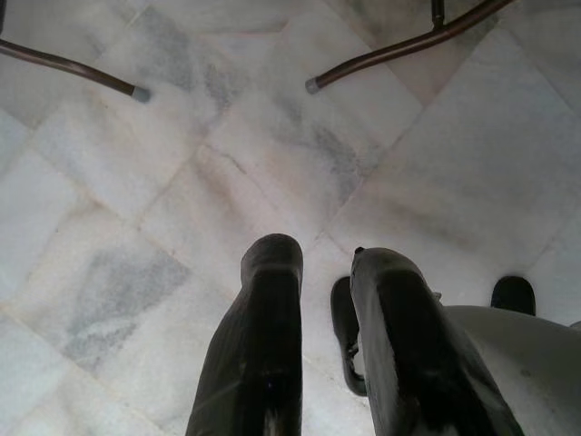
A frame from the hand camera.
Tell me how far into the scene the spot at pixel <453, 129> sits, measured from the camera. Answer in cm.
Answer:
Close to 67.5 centimetres.
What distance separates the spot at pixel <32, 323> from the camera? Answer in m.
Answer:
0.673 metres.
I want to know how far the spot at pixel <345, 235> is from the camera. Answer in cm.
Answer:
Its depth is about 66.0 centimetres.
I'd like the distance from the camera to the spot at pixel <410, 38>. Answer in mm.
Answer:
639 millimetres, roughly.
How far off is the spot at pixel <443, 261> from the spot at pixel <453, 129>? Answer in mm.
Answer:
Roughly 239 millimetres in a straight line.
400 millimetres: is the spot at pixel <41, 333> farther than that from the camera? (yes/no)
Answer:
yes
